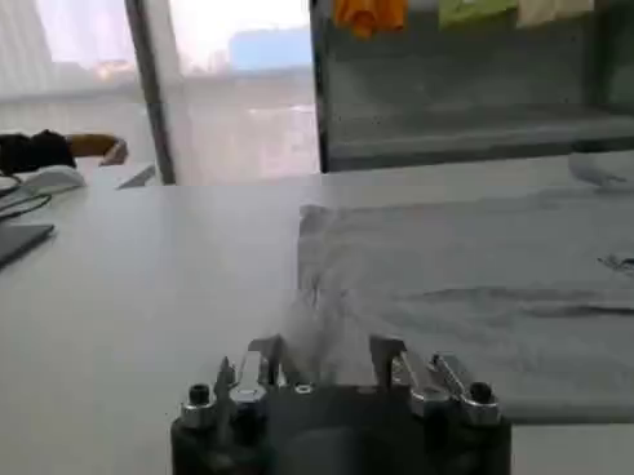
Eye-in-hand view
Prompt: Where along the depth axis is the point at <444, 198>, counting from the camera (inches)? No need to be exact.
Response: 21 in

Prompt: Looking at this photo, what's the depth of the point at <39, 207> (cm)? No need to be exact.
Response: 64 cm

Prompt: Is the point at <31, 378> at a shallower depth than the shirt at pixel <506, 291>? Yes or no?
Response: yes

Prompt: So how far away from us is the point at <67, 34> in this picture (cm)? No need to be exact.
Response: 170 cm

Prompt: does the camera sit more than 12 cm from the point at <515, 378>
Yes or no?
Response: yes

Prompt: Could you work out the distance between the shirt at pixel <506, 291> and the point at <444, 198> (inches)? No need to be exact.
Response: 9 in

